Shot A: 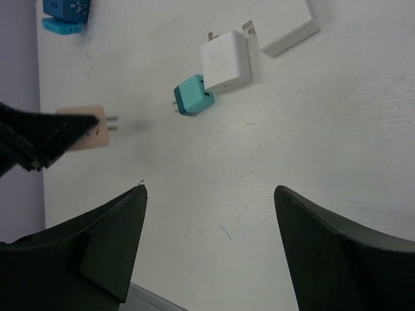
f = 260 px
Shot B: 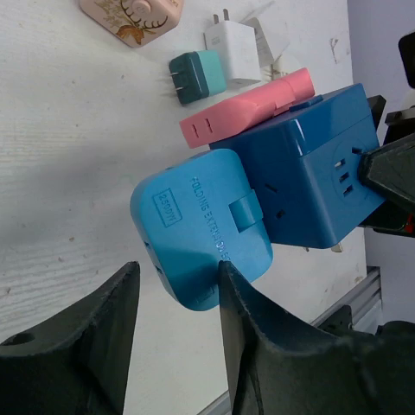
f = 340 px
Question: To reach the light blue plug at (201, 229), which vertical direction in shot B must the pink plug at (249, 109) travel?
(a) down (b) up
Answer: a

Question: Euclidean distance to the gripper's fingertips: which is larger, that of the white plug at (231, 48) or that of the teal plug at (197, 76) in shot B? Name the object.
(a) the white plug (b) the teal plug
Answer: a

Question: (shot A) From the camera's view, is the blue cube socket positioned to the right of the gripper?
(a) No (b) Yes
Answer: a

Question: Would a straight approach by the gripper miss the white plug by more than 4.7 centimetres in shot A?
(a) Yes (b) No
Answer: b

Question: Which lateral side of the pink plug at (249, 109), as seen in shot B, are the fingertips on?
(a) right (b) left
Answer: b

